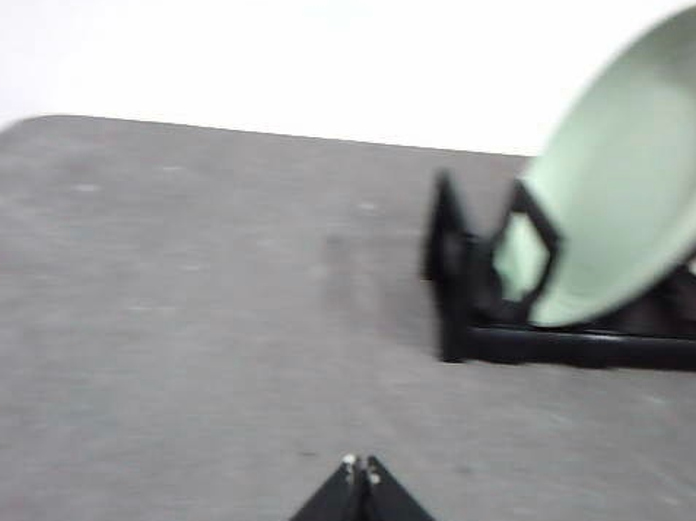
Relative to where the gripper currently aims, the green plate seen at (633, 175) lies 16.4 centimeters right and 2.7 centimeters up.
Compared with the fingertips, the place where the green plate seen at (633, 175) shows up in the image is higher.
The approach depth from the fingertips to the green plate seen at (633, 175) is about 29.7 centimeters.
